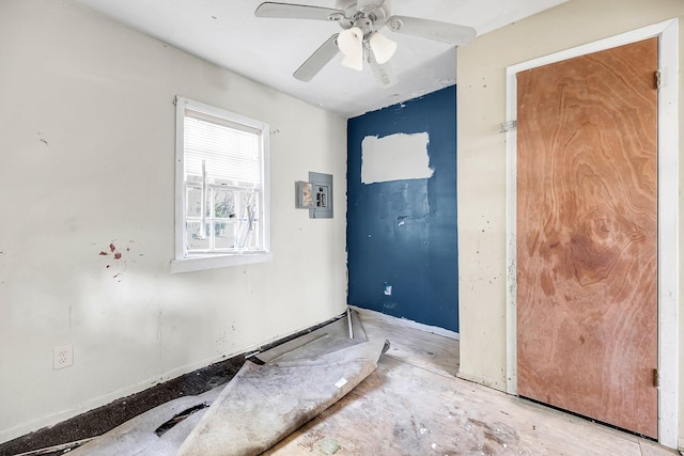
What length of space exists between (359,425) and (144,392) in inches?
56.2

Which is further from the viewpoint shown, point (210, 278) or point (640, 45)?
point (210, 278)

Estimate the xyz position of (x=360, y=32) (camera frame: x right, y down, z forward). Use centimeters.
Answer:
(9, -89, 136)

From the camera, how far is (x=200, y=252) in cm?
240

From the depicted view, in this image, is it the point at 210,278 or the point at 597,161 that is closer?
the point at 597,161

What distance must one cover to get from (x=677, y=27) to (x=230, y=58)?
263cm

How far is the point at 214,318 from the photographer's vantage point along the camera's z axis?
2.37 m

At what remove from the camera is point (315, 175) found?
3232 millimetres

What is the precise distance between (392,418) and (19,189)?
236 cm

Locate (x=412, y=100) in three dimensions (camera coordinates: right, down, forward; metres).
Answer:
(0.72, -1.32, 3.08)

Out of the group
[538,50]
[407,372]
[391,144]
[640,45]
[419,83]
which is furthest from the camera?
[391,144]

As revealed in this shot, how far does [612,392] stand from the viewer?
1.60 metres

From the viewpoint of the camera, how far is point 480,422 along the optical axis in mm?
1665

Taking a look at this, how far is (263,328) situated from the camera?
273 centimetres

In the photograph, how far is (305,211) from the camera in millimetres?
3139

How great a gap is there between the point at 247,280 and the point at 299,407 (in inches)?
48.1

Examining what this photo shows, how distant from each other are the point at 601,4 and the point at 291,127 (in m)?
2.36

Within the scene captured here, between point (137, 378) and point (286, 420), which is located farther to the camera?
point (137, 378)

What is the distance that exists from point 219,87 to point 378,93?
1466 millimetres

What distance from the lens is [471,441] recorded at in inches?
60.1

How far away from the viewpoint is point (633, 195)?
5.07 feet

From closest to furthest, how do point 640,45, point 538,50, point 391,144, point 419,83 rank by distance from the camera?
1. point 640,45
2. point 538,50
3. point 419,83
4. point 391,144

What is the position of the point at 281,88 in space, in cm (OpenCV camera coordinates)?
(-57, -131, 279)
